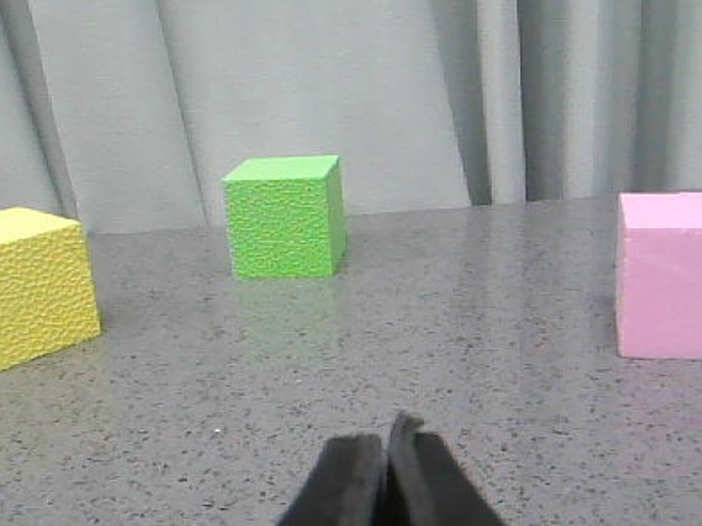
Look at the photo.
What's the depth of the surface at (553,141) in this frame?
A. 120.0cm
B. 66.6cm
B. 66.6cm
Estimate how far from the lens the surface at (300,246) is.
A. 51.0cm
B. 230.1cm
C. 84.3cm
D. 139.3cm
A. 51.0cm
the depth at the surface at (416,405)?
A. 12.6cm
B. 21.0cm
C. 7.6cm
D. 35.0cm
D. 35.0cm
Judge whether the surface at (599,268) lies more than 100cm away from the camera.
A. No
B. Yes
A. No
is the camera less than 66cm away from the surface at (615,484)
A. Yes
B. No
A. Yes
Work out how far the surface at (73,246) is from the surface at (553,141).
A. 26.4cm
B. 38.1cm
B. 38.1cm
